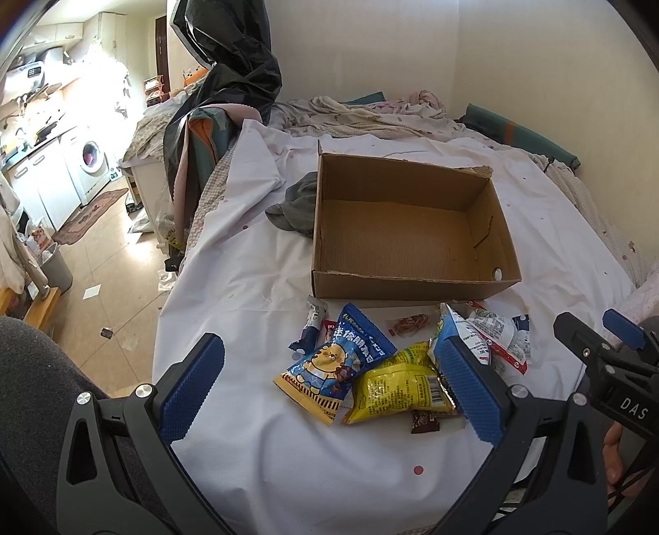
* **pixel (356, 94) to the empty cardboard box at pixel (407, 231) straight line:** 160 centimetres
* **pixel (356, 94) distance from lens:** 151 centimetres
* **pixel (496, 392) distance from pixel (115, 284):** 144 centimetres
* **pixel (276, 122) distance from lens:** 99 centimetres
